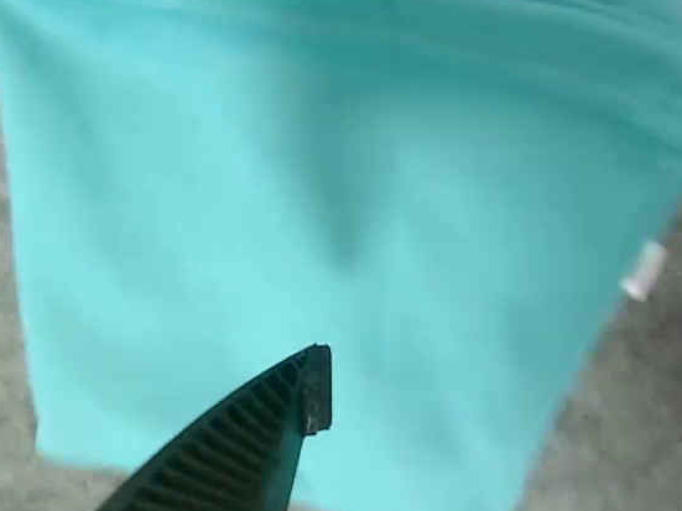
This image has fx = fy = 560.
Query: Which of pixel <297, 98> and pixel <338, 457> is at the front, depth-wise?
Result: pixel <297, 98>
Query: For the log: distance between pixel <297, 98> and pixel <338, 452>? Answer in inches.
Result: 4.6
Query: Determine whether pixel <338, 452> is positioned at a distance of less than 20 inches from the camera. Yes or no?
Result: yes
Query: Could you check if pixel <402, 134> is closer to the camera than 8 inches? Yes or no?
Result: yes
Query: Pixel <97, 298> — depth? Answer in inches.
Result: 6.7
